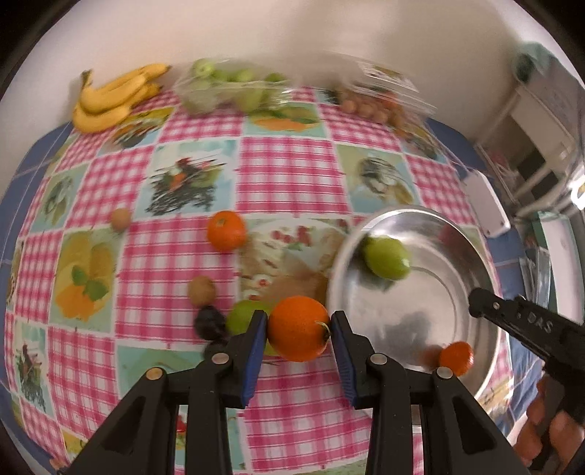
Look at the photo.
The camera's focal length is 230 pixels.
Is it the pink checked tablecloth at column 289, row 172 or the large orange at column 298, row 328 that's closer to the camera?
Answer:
the large orange
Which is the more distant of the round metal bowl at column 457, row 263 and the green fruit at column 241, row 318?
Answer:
the round metal bowl
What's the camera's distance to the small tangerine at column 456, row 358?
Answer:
approximately 0.166 meters
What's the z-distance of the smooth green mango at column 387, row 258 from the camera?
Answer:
approximately 0.195 meters
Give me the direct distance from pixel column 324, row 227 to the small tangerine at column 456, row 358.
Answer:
approximately 0.198 meters
